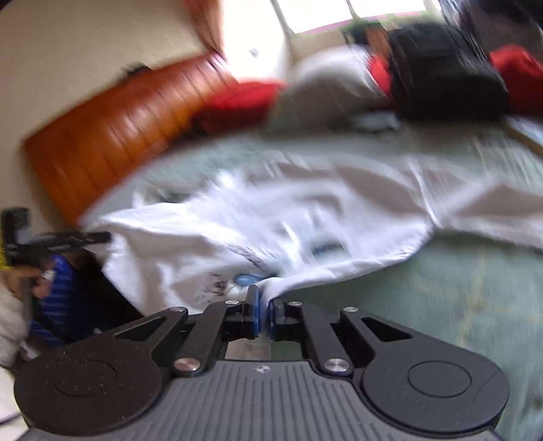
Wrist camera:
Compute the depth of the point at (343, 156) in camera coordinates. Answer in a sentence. The estimated depth of the point at (343, 156) from the camera is 53.3 cm.
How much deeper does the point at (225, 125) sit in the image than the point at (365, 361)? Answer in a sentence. The extra depth of the point at (225, 125) over the point at (365, 361) is 110.2 cm.
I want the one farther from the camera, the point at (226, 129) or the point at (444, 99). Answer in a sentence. Between the point at (444, 99) and the point at (226, 129), the one that lies farther from the camera is the point at (226, 129).
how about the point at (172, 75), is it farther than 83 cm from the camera yes
